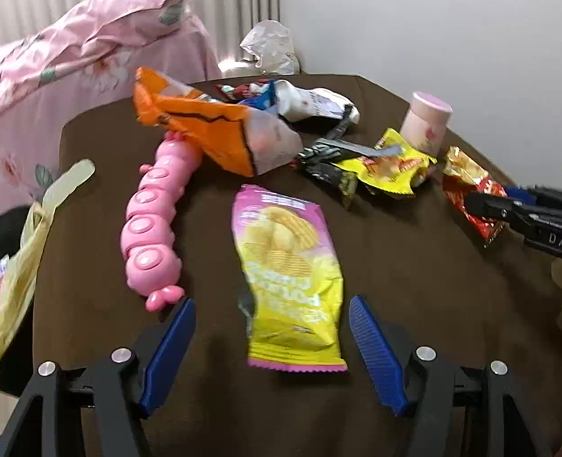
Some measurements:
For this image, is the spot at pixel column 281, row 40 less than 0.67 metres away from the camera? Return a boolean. false
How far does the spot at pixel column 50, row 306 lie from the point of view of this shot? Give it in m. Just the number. 0.122
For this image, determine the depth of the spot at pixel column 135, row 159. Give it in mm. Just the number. 228
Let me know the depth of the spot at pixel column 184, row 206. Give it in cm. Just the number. 19.2
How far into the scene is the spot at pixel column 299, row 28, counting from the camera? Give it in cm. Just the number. 152.0
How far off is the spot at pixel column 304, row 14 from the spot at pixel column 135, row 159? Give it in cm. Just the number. 177.6
